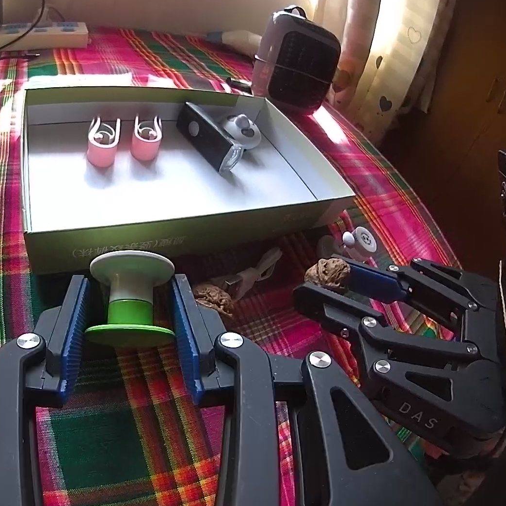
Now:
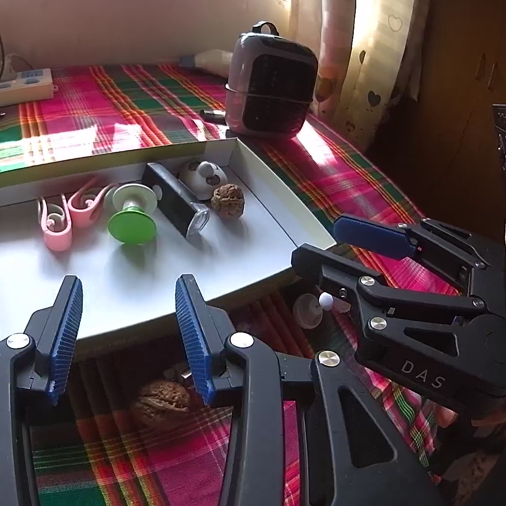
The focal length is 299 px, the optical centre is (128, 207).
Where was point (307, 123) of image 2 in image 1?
[323, 107]
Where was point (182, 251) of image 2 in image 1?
[215, 182]
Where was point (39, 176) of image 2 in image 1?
[82, 98]
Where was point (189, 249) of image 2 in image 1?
[222, 182]
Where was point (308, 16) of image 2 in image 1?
[333, 12]
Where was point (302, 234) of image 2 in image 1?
[323, 187]
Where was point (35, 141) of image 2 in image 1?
[71, 78]
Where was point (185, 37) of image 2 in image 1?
[214, 15]
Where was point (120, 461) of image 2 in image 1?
[156, 379]
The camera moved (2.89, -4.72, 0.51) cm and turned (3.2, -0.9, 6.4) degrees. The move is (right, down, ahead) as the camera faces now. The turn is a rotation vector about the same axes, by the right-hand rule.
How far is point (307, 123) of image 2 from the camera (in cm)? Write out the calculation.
Match in image 1: (323, 107)
Lens distortion: too large to triangulate
Estimated depth ≈ 42.1 cm
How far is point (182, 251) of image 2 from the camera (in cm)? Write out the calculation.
Match in image 1: (215, 182)
Lens distortion: small
Without the rotation = (215, 182) rotated by (-3.2, 0.9, -6.4) degrees = (217, 189)
Disparity in y = 189 − 251 = -62 px
Pixels from centre = 189 − 207 = -18 px
Depth = (focal length × move down − pixels from centre × move ahead) / disparity = (299 × (-4.72) − (-18) × 0.51) / (-62) = (-1411.28 − (-9.18)) / (-62) = -1402.1 / (-62) = 22.6 cm
